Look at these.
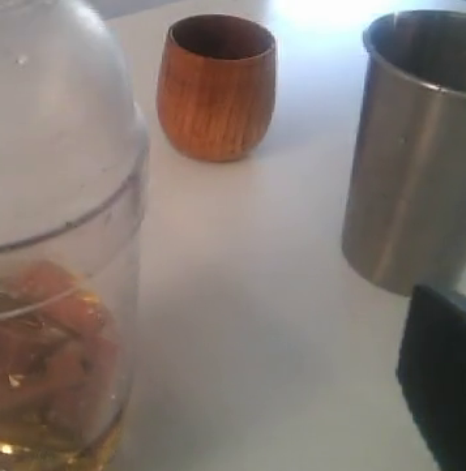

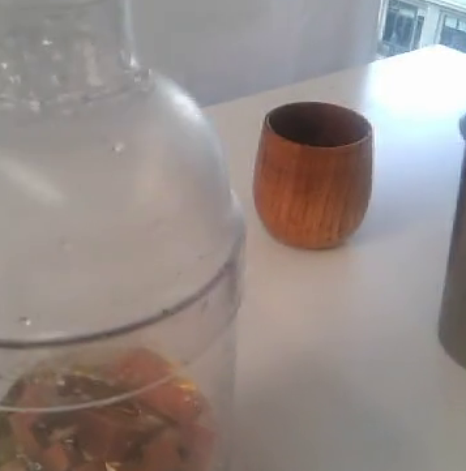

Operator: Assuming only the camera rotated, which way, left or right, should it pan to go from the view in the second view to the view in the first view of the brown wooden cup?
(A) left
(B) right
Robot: (B)
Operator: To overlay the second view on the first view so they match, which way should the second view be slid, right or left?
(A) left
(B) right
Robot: (A)
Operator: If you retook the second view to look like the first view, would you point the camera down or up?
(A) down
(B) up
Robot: (A)
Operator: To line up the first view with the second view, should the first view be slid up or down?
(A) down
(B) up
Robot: (A)
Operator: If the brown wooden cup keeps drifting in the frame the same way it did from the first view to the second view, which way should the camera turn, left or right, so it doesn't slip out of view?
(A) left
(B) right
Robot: (B)
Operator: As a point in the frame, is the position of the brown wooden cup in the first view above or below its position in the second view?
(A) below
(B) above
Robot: (B)
